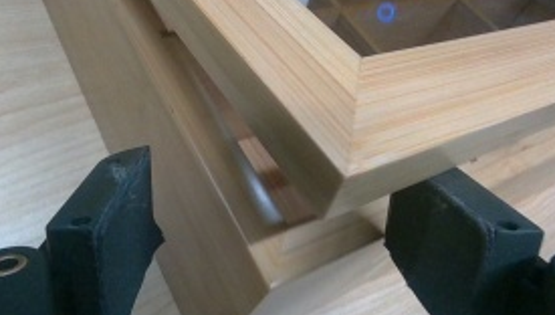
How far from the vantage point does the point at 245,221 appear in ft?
0.311

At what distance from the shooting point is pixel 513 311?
0.077 meters

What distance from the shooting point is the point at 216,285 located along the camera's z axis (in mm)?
112

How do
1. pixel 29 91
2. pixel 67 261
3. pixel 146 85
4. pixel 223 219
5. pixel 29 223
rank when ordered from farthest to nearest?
pixel 29 91 → pixel 29 223 → pixel 146 85 → pixel 223 219 → pixel 67 261

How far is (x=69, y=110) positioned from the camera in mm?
190

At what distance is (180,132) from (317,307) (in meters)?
0.104

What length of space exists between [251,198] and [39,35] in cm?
18.2

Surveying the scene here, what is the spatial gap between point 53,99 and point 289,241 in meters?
0.146

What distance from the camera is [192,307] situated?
0.457ft

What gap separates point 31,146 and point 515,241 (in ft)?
0.570

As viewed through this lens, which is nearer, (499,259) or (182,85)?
(499,259)

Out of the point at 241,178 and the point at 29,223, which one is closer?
the point at 241,178

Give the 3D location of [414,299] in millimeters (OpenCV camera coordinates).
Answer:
(57, 60, 188)

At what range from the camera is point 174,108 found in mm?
98

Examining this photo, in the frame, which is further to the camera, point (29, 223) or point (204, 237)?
point (29, 223)

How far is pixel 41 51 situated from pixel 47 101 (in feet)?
0.111

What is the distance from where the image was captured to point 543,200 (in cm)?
25.3

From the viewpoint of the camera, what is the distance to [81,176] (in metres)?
0.173

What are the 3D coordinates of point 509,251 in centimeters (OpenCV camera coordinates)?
(3.7, 1.5, 7.3)

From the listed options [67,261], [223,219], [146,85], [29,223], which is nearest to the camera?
[67,261]

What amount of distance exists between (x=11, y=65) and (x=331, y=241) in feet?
0.594

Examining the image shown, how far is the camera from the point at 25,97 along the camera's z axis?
0.186 meters

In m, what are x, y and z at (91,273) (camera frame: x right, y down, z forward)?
(-0.030, 0.019, 0.068)
